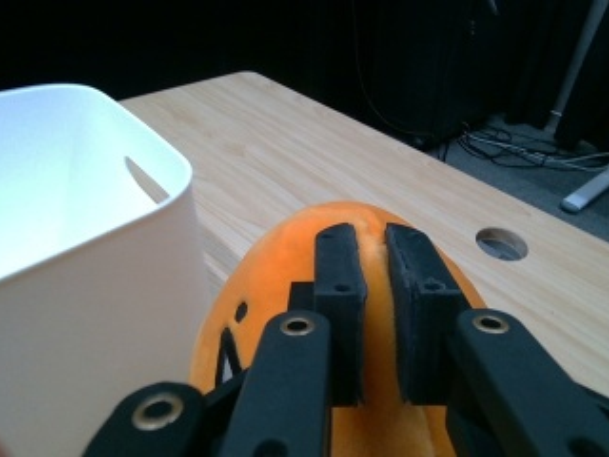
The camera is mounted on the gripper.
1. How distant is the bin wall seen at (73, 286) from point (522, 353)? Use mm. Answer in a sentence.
A straight line from point (522, 353) to the bin wall seen at (73, 286) would be 167mm long.
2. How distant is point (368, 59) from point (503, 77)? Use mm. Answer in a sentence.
A straight line from point (503, 77) to point (368, 59) would be 720mm long.
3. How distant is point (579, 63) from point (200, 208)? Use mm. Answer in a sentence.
A straight line from point (200, 208) to point (579, 63) would be 2121mm long.
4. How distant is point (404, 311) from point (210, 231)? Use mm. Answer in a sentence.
A straight line from point (210, 231) to point (404, 311) would be 340mm long.
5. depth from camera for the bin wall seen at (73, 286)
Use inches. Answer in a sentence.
The bin wall seen at (73, 286) has a depth from the camera of 6.7in.
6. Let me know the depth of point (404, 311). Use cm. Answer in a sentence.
From the viewpoint of this photo, point (404, 311) is 8.0cm away.
